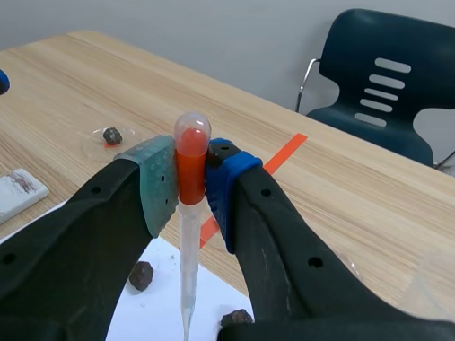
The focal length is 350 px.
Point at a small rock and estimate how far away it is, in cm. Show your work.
Location: (142, 275)
Edges: (134, 286), (149, 264)
Size in pixels = √((149 - 134)² + (286 - 264)²) = 27 px
True size ≈ 2.6 cm
Distance = focal length × true size / size in pixels = 350 × 2.6 / 27 = 33.7 cm
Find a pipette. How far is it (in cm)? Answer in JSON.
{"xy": [192, 187], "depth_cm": 11.6}
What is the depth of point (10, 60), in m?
0.75
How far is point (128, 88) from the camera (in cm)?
70.2
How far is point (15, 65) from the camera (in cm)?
73.4
